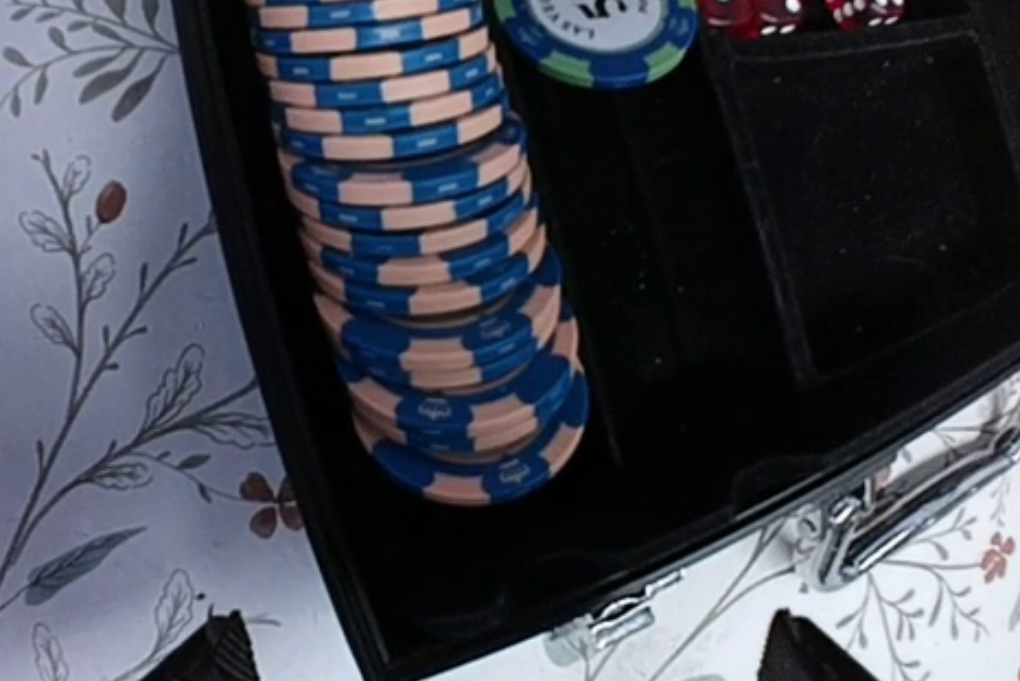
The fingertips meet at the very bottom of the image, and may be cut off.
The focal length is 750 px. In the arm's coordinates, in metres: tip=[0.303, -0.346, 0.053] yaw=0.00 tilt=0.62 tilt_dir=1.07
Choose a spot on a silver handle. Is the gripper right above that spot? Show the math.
Silver handle: at (845, 535)
Going straight down, the gripper lands at: (478, 627)
Gap right in the image: about 0.107 m
Gap up in the image: about -0.006 m, ignoring height (the point only appears above the landing spot because of the viewpoint)
Image right, in the arm's axes = (cos(yaw), sin(yaw)) = (cos(0.00), sin(0.00)) = (1.000, 0.000)
Image up, in the arm's axes = (-sin(yaw), cos(yaw)) = (0.000, 1.000)
Move = gap right * image right + gap up * image up = 0.107 * (1.000, 0.000) + (-0.006) * (0.000, 1.000) = (0.107, -0.006) m
Target = tip + move = (0.303, -0.346) + (0.107, -0.006) = (0.410, -0.352) m
Distance to move = sqrt(0.107^2 + (-0.006)^2) = 0.107 m
Lined up (within 0.02 m)? 0.107 >= 0.02, so no
